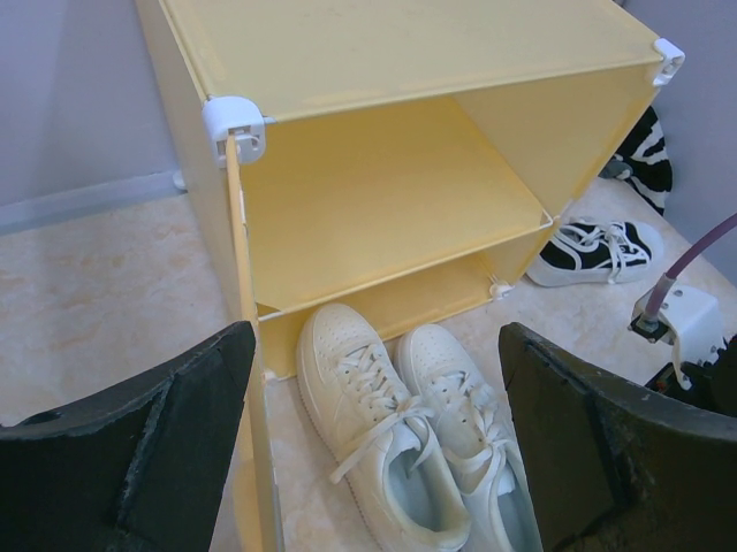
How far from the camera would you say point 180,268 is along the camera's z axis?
585mm

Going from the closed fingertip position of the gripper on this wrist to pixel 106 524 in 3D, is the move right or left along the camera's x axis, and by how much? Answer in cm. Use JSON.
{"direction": "left", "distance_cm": 4.6}

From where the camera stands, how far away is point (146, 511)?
0.086 metres

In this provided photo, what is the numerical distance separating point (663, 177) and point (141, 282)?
87.0cm

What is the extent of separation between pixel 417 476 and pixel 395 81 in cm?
33.6

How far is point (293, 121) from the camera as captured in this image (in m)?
0.229

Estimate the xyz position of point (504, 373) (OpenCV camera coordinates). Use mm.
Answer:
(41, 31, 143)

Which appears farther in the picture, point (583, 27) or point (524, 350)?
point (583, 27)

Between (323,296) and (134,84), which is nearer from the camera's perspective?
(323,296)

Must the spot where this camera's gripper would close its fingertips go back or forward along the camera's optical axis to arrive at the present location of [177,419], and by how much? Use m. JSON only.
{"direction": "back", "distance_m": 0.051}

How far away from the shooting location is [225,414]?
0.125 metres

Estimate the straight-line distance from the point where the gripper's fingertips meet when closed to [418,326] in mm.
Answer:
384

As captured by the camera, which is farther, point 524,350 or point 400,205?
point 400,205

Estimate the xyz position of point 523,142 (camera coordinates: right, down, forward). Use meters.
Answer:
(0.167, -0.152, 0.504)

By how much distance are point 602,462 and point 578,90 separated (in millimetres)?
401

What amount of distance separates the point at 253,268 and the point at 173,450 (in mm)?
323

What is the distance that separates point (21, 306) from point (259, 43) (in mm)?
470

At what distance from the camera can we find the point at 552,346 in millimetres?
116

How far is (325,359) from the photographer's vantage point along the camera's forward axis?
0.473m

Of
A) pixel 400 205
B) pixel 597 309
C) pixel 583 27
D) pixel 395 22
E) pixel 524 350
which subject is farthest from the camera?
pixel 597 309

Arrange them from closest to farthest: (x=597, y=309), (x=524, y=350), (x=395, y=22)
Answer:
(x=524, y=350)
(x=395, y=22)
(x=597, y=309)

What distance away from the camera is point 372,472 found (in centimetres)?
39.1

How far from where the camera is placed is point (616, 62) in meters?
0.316

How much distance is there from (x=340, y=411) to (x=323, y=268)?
5.58 inches

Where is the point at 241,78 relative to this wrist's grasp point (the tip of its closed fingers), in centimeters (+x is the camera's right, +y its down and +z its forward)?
(-7.2, -12.4, 8.7)

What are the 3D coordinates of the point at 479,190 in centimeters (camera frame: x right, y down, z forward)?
(12.0, -9.8, 51.2)

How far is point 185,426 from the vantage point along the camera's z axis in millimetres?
102
